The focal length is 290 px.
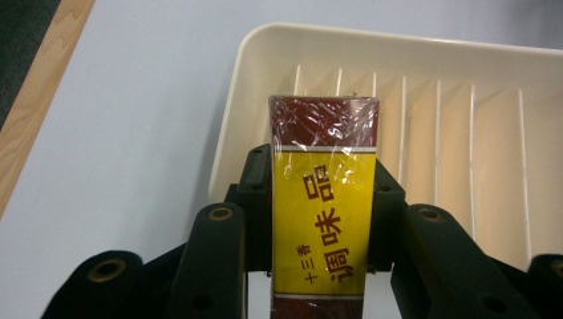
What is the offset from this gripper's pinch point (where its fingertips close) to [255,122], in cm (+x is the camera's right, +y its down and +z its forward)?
(-3.0, -3.7, 11.7)

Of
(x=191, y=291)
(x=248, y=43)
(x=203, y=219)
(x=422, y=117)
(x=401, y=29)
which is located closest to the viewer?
(x=191, y=291)

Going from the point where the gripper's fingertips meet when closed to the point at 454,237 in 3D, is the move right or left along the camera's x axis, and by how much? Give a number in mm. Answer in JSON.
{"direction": "right", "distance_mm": 30}

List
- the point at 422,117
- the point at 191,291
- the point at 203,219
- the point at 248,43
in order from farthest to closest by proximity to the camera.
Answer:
the point at 422,117
the point at 248,43
the point at 203,219
the point at 191,291

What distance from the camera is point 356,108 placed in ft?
0.243

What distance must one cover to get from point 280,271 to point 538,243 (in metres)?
0.262

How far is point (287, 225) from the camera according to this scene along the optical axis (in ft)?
0.252

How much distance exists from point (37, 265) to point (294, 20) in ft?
1.091

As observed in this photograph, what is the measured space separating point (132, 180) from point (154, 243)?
0.063 m

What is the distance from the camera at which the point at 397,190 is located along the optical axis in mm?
81

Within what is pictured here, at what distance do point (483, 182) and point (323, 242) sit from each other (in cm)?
22.2

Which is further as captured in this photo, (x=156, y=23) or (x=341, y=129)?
(x=156, y=23)

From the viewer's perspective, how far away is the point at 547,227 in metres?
0.235

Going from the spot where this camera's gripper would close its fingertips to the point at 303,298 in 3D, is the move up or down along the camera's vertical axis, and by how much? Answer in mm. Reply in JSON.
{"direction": "down", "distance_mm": 31}

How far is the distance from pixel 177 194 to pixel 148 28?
0.607 ft

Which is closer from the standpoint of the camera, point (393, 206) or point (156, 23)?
point (393, 206)

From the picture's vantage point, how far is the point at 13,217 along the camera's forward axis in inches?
10.36

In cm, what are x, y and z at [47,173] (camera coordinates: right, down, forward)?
(-22.3, 1.3, 27.2)

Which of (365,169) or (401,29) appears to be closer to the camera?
(365,169)

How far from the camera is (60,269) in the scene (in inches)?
9.81

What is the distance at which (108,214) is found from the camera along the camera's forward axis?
25.9 centimetres

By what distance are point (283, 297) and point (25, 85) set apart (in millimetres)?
401

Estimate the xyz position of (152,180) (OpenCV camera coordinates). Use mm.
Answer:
(-119, 19, 265)

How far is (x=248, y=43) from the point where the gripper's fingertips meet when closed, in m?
0.117

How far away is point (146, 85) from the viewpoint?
0.290 m

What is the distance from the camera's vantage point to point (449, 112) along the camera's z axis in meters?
0.234

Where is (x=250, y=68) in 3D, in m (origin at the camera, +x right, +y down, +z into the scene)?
(-0.022, -0.063, 0.200)
